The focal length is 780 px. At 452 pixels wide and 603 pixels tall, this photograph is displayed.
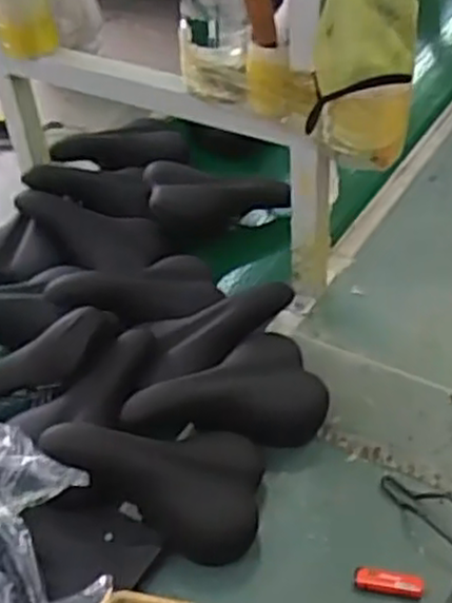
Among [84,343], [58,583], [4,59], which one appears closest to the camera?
[58,583]

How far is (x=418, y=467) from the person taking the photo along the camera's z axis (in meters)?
0.933

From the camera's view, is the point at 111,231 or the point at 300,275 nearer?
the point at 300,275

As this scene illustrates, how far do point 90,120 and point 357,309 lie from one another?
728 millimetres

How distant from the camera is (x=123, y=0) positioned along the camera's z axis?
2.152 m

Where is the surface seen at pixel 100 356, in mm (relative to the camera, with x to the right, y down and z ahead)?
(-169, 75, 1052)

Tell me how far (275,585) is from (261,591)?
0.017 m

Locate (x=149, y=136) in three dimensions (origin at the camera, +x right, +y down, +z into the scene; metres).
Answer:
(-0.143, -0.306, 1.480)

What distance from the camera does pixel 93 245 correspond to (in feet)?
4.317

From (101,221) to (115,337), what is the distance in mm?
328

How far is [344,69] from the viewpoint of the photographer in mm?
886

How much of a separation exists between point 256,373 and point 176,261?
27.3 cm

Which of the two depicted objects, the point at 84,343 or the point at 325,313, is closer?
the point at 84,343

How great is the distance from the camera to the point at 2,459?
862 millimetres

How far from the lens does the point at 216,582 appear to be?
2.786 feet

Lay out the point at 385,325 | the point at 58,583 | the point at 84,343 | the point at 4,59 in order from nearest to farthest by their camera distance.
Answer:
1. the point at 58,583
2. the point at 84,343
3. the point at 385,325
4. the point at 4,59

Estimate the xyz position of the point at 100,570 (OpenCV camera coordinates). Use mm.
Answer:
(-140, 300, 849)

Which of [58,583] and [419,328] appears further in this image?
[419,328]

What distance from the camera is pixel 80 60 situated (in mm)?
1188

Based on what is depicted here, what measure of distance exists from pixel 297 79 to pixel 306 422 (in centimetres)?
42.7

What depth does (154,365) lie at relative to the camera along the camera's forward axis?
1027mm

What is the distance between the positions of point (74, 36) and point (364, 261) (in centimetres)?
108.1

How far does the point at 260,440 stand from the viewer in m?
0.990
